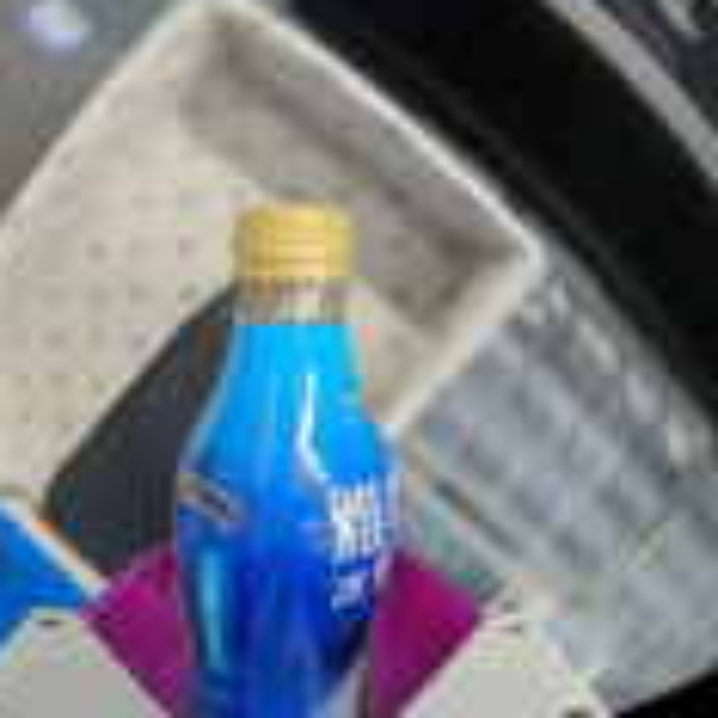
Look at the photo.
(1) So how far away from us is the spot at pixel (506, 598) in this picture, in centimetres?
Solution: 37.4 cm.
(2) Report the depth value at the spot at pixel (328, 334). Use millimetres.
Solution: 108 mm.
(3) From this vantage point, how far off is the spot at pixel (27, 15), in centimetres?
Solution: 26.1 cm.
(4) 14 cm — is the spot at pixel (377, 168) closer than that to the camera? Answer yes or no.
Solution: No.
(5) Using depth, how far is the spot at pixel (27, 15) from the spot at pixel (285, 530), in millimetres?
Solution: 380 mm.
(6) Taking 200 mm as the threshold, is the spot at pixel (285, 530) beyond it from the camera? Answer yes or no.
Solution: No.
